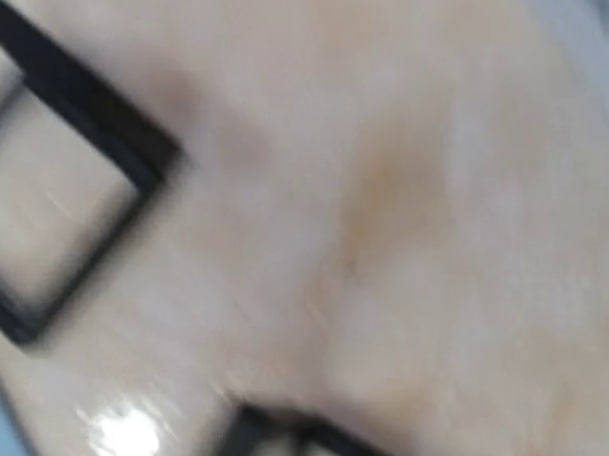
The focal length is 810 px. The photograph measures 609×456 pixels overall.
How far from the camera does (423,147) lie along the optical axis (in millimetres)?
247

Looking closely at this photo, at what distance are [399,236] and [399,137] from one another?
31 mm

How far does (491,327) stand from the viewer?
0.766 feet

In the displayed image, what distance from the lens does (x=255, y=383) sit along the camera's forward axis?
24.0 cm

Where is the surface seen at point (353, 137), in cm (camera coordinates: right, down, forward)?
(1.5, -2.8, 25.1)

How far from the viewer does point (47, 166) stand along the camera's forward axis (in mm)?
262

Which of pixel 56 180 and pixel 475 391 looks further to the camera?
pixel 56 180

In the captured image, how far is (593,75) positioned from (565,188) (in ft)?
0.12

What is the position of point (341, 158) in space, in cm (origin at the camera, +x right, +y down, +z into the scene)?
(1.2, -2.1, 25.0)

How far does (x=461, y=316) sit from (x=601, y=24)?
102 millimetres

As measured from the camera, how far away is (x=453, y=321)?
0.24 m

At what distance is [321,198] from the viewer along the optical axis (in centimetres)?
24.9

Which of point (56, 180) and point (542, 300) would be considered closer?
point (542, 300)

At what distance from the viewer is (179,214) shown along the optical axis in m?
0.25

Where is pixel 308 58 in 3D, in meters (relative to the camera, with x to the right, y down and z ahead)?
(0.002, -0.054, 0.257)

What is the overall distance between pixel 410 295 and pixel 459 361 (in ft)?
0.08

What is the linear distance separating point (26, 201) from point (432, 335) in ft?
0.45

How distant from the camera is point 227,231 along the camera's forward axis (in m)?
0.25

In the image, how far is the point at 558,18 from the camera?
0.819 feet

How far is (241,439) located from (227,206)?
0.326 feet
